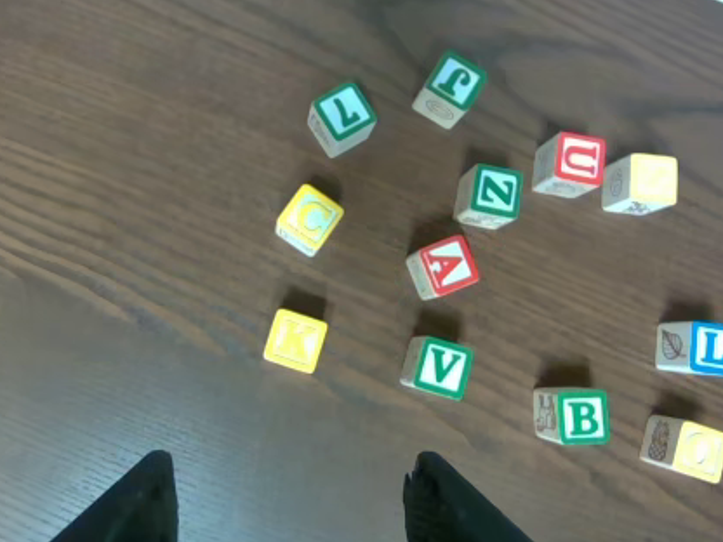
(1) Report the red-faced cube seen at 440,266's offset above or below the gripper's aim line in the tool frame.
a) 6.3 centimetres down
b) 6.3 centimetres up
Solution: a
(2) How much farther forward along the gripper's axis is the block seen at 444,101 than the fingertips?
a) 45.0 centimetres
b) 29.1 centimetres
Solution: b
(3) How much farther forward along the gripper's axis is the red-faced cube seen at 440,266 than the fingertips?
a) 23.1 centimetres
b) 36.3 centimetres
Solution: a
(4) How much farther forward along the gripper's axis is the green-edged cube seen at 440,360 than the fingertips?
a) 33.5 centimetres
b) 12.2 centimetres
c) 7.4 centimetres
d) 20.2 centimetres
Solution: d
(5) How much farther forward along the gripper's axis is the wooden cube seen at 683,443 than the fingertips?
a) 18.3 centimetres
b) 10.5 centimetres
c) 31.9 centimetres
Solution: a
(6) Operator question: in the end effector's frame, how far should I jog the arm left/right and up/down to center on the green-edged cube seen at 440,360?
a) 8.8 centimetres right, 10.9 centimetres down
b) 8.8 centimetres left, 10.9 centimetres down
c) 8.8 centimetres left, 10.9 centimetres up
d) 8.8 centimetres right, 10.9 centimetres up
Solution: a
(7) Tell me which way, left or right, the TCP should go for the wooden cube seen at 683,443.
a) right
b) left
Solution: a
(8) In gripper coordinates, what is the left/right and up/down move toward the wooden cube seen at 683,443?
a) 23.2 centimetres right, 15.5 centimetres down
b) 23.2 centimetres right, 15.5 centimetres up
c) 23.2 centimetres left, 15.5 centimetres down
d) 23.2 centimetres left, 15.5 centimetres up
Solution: a
